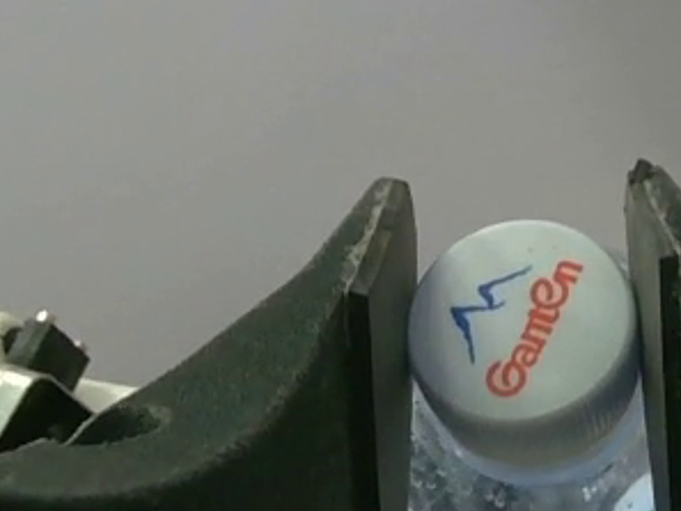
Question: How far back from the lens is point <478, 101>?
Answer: About 0.807 meters from the camera.

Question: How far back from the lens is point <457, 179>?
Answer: About 0.807 meters from the camera.

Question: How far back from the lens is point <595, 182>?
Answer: About 0.825 meters from the camera.

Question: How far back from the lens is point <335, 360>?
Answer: About 0.094 meters from the camera.

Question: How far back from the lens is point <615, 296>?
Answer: About 0.122 meters from the camera.

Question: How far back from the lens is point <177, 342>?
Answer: About 0.769 meters from the camera.

